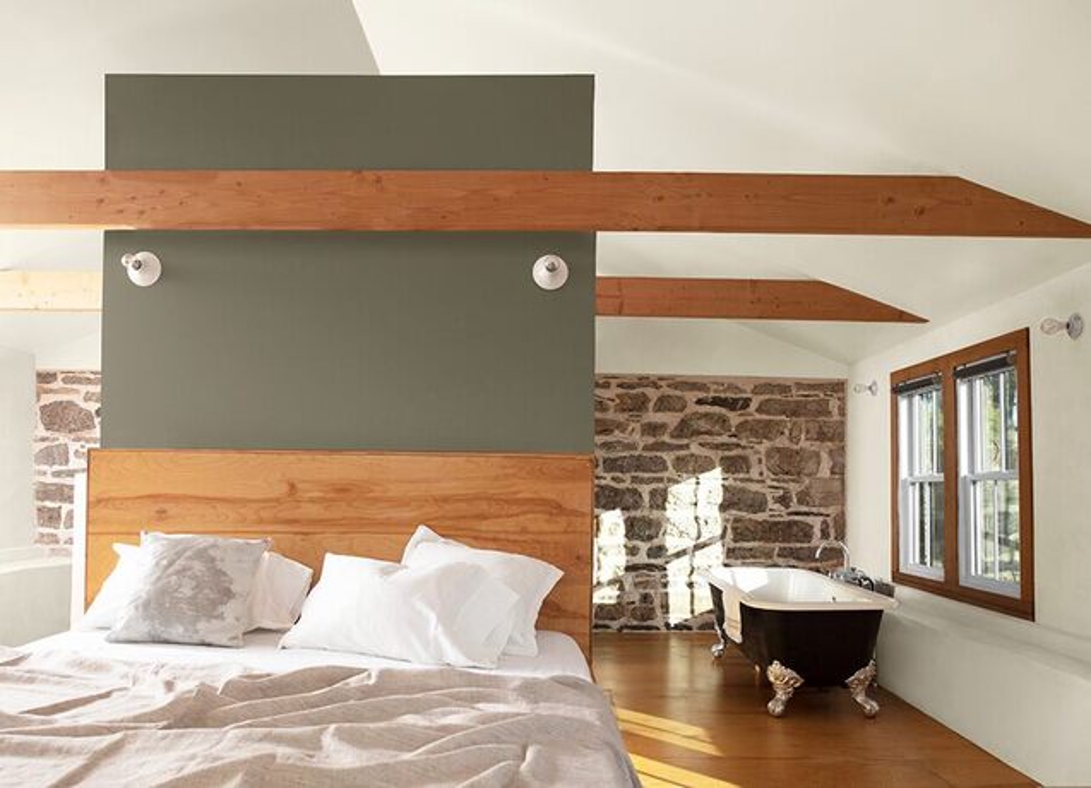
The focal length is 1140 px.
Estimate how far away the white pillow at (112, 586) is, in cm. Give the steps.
Endpoints: (132, 544), (93, 631)
Actual size ≈ 35.9 cm
Size in the image = √((132 - 93)² + (631 - 544)²) = 95 px
Distance from the camera = focal length × actual size / size in the image = 1140 × 35.9 / 95 = 430.8 cm
